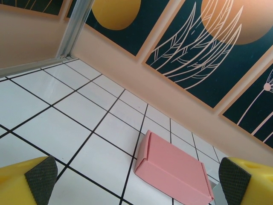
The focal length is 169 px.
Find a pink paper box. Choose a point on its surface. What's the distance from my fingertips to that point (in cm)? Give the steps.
Where the fingertips would meet: pixel (138, 165), depth ≈ 9.4 cm
Pink paper box: pixel (172, 171), depth ≈ 31.7 cm
Ahead = object depth - fingertip depth = 31.7 - 9.4 = 22.3 cm
Right of the fingertips ≈ 6.9 cm
Down from the fingertips ≈ 9.3 cm
Total distance = √(ahead² + right² + down²) = √(22.3² + 6.9² + 9.3²) = 25.1 cm
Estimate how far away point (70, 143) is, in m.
0.294
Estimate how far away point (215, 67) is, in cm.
58.1
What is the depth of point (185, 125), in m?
0.657
